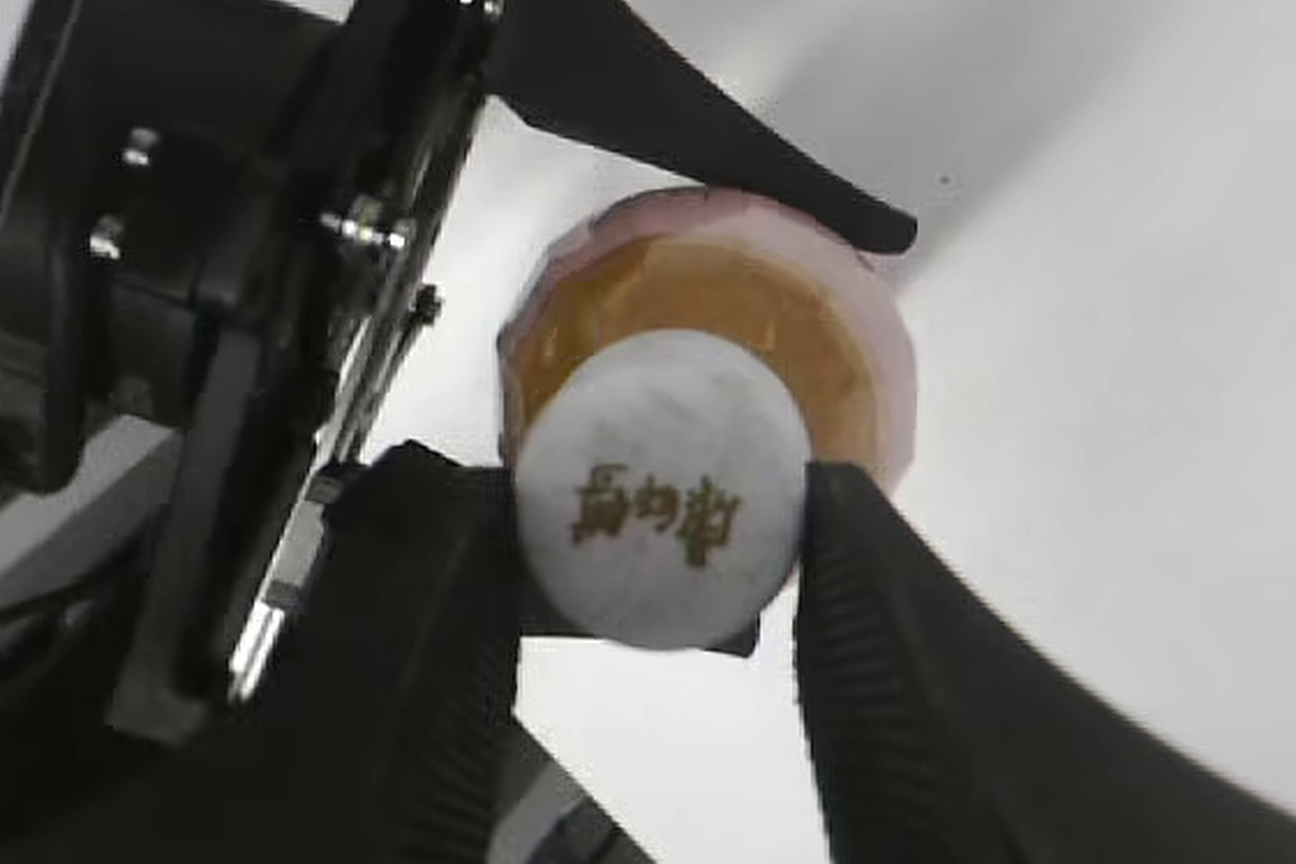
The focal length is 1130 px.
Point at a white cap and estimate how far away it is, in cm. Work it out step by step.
Location: (659, 472)
Edge pixels: (663, 331), (663, 648)
Span in pixels = 648 - 331 = 317 px
Actual span ≈ 3.1 cm
Distance from the camera = focal length · actual span / span in pixels = 1130 · 3.1 / 317 = 11.1 cm
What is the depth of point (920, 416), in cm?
32.5
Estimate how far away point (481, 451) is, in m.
0.347
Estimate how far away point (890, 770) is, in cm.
8.0
